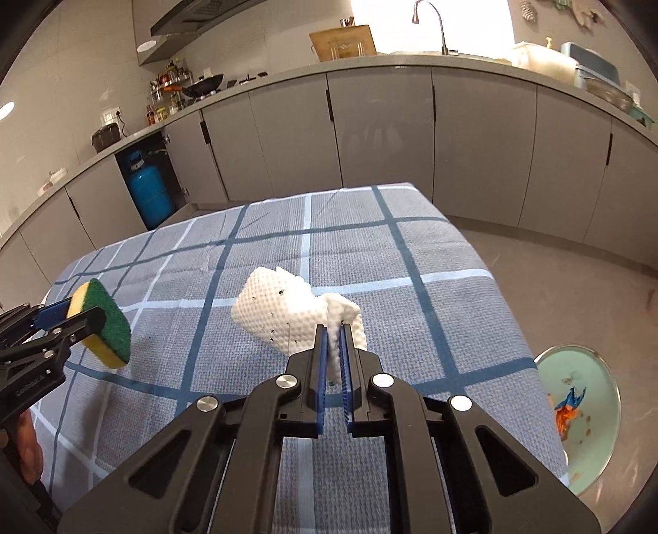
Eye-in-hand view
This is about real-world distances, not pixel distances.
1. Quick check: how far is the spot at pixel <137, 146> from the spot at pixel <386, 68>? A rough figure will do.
Roughly 169 centimetres
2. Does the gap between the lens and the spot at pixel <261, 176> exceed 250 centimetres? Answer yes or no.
No
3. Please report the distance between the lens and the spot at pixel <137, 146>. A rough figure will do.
Roughly 127 centimetres
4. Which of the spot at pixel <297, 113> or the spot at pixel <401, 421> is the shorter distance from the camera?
The spot at pixel <401, 421>
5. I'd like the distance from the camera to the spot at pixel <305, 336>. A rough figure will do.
Roughly 14 centimetres
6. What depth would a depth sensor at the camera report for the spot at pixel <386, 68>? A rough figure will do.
Roughly 72 centimetres
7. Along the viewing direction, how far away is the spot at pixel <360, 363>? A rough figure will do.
Roughly 9 centimetres
